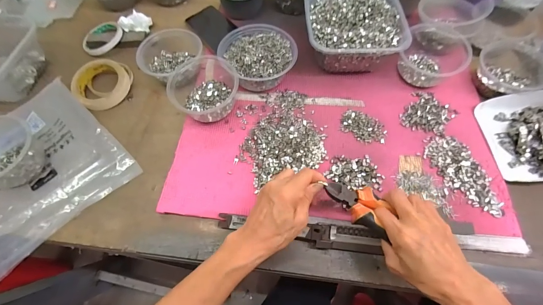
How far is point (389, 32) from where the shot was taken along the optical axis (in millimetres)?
464

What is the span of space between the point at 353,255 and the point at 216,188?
224 mm

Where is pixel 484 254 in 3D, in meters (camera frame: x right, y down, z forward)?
(0.299, 0.143, 0.372)

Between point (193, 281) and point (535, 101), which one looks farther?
point (535, 101)

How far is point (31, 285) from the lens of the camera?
65.5 cm

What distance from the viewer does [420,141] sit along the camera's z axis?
1.457 feet

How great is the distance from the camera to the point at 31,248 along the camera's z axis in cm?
37.4

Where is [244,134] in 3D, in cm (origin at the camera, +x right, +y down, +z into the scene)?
(-4.6, -3.1, 45.3)

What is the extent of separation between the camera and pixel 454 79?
1.605 ft

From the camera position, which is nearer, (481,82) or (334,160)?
(334,160)

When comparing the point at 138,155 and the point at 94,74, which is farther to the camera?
the point at 94,74

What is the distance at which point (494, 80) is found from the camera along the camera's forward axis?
46.9cm

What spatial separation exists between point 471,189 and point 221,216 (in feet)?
1.240

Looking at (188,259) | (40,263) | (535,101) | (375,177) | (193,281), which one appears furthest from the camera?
(40,263)

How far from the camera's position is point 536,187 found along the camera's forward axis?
1.340 ft

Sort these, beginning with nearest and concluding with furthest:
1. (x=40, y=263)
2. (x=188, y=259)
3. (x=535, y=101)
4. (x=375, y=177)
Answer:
(x=188, y=259) → (x=375, y=177) → (x=535, y=101) → (x=40, y=263)

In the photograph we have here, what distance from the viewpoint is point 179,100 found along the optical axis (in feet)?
1.538

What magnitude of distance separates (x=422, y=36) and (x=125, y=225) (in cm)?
63.5

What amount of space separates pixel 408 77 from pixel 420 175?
0.195 m

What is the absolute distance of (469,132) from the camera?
45.0 centimetres

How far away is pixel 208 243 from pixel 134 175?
16.9cm

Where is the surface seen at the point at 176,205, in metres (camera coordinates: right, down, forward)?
(-0.142, 0.079, 0.397)

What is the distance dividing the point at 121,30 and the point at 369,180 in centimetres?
57.2
